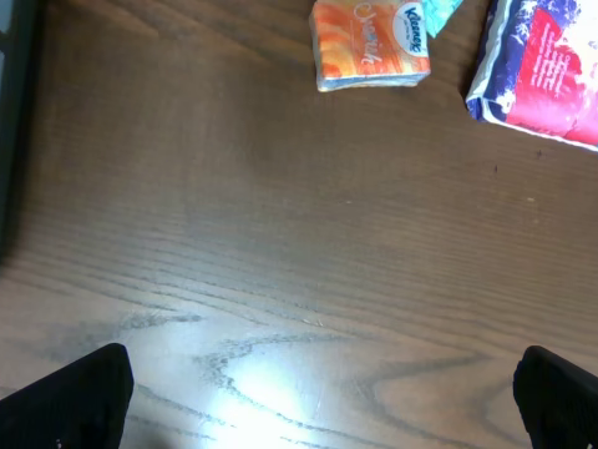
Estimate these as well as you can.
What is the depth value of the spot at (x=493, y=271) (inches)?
12.1 inches

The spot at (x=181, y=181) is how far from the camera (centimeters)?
28.2 centimeters

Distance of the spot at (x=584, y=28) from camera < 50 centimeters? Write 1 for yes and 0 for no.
1

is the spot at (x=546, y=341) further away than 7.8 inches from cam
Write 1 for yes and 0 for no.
1

